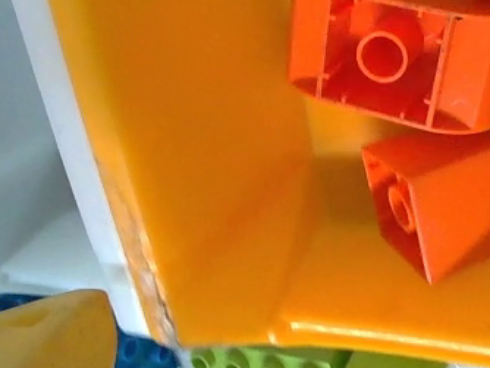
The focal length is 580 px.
The along-axis distance from the fingertips to the orange bin at (145, 35) works out to 5 centimeters.
Taken left-right from the claw, the orange bin at (145, 35) is located 4 centimeters left.
In the wrist view, the vertical jog that puts the tool tip in line with the orange bin at (145, 35) is 3 centimeters up.
